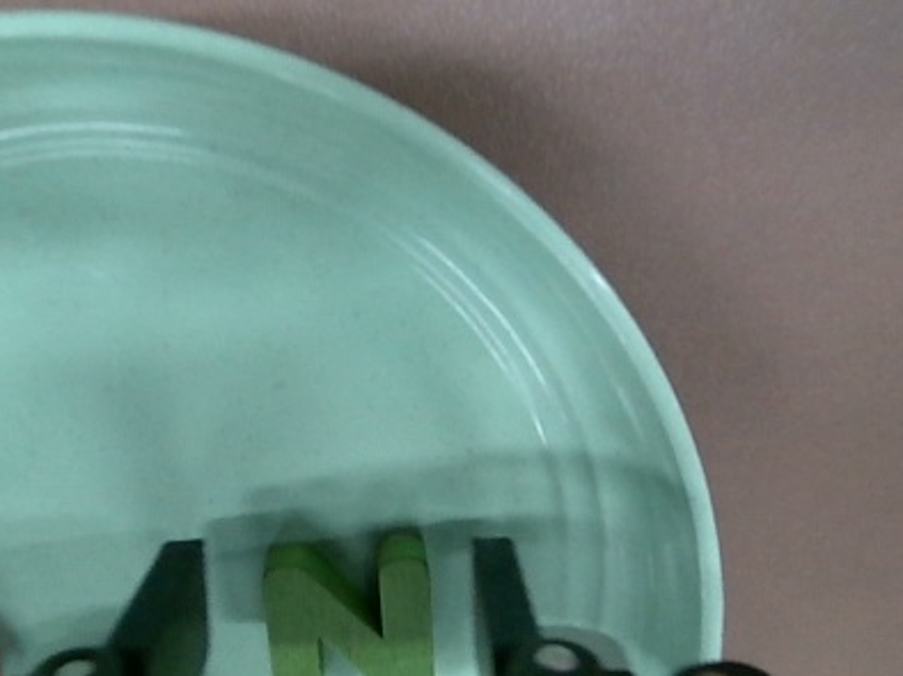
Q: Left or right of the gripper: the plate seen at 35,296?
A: Left
